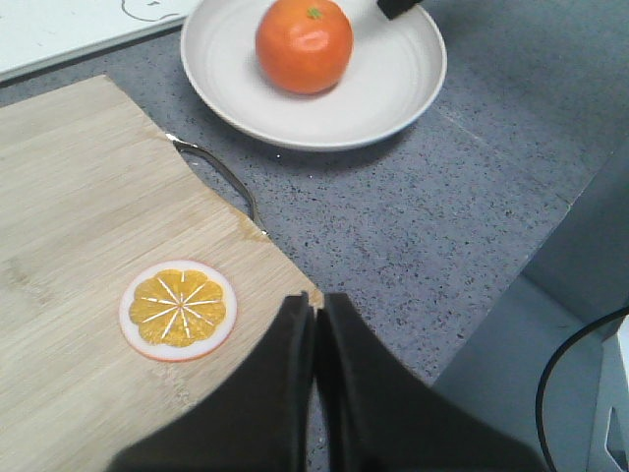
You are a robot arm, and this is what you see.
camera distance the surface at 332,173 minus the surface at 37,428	0.147 m
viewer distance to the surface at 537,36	0.546 m
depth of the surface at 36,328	0.237 m
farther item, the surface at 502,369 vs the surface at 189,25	the surface at 502,369
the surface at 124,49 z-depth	0.401 m
